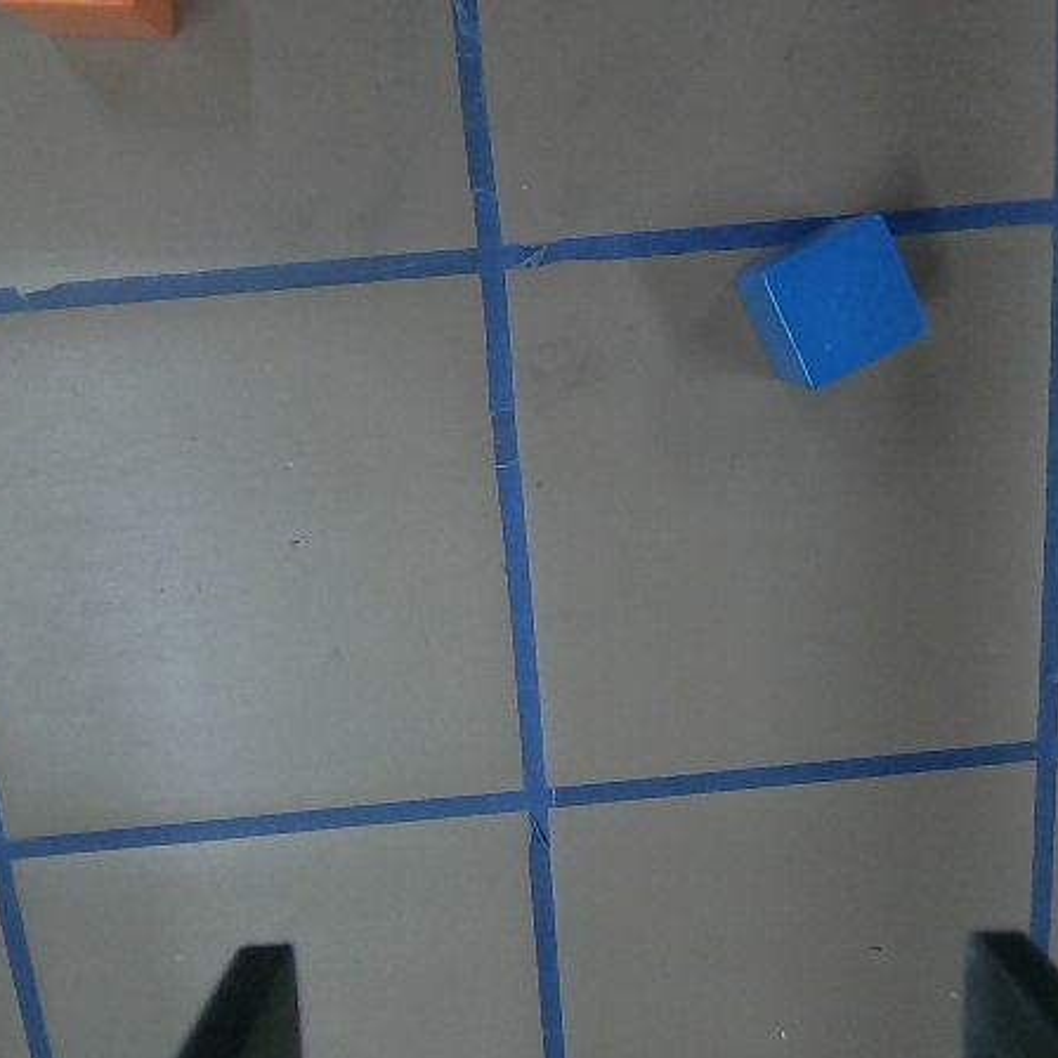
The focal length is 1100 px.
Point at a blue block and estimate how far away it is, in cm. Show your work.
Position in the image: (830, 301)
Endpoints: (761, 336), (904, 268)
Size in pixels = sqrt((904 - 761)**2 + (336 - 268)**2) = 158 px
Real size ~ 5.7 cm
Depth = focal length * real size / size in pixels = 1100 * 5.7 / 158 = 39.7 cm
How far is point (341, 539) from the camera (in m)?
0.470
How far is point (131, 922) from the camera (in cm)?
50.7
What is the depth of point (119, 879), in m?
0.501
